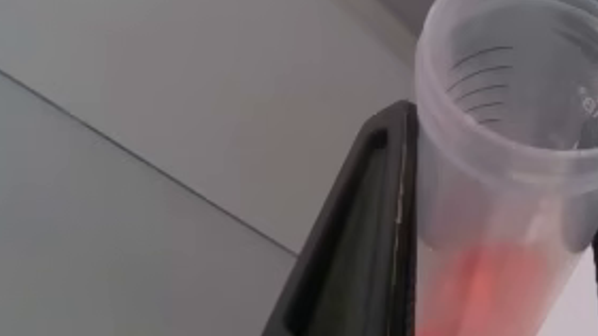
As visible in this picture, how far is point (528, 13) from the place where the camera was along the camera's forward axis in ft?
0.324

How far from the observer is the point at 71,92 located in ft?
3.324

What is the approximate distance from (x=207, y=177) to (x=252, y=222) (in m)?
0.110

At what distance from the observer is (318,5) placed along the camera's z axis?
878 millimetres

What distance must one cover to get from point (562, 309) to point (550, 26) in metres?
0.273

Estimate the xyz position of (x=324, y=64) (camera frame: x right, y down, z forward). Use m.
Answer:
(0.038, -0.139, 0.932)

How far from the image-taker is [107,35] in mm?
947

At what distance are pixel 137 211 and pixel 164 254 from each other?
0.078 meters

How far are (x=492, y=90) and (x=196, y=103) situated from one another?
2.990 ft

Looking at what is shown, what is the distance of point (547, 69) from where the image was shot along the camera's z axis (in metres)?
0.104

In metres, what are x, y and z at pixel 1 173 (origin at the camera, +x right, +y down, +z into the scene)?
(-0.390, 0.006, 1.016)

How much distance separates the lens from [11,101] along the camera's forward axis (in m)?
1.011

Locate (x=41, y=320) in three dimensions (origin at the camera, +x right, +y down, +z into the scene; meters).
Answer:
(-0.352, 0.213, 1.055)

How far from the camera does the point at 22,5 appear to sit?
0.936 m

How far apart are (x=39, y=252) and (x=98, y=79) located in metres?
0.257

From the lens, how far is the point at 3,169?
101.5cm

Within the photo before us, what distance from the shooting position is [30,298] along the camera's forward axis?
1047 mm
